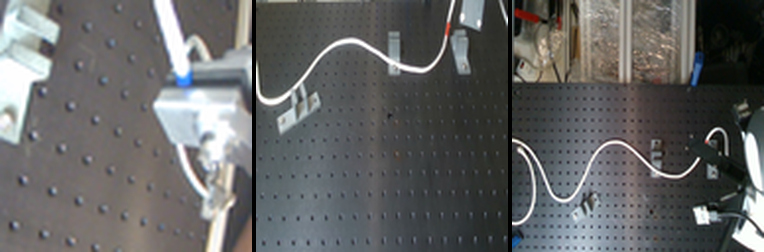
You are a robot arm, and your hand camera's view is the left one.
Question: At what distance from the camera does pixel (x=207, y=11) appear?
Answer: 0.373 m

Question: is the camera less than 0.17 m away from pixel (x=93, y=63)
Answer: No

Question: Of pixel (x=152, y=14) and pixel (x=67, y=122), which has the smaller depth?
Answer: Pixel (x=67, y=122)

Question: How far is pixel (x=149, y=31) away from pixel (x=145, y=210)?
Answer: 0.124 m

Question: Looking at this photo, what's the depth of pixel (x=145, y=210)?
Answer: 0.313 m

